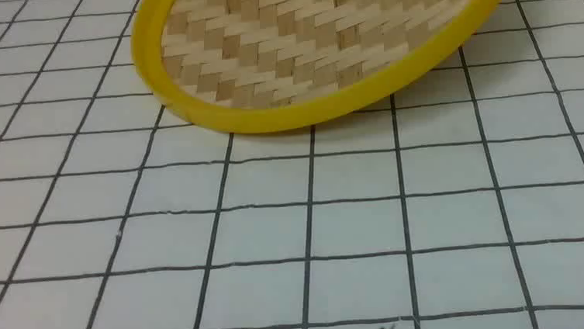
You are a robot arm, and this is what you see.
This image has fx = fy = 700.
[request] Does this frame include the table? (Y/N)
[reply] Y
